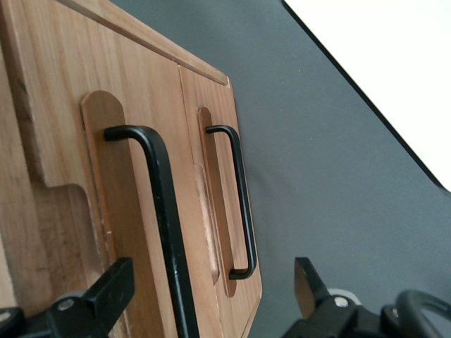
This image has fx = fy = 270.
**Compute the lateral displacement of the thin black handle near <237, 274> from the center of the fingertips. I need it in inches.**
right by 0.7 in

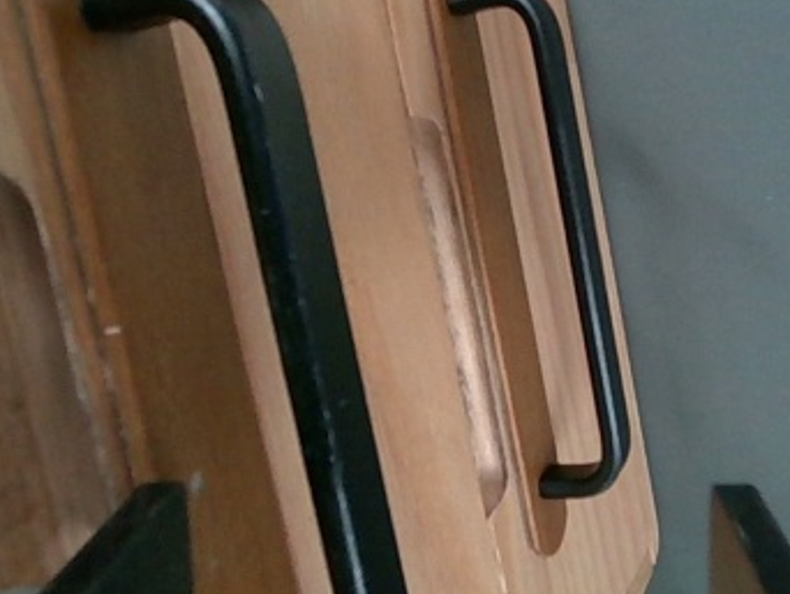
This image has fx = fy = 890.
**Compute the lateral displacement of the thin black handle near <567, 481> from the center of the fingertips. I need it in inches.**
right by 1.3 in

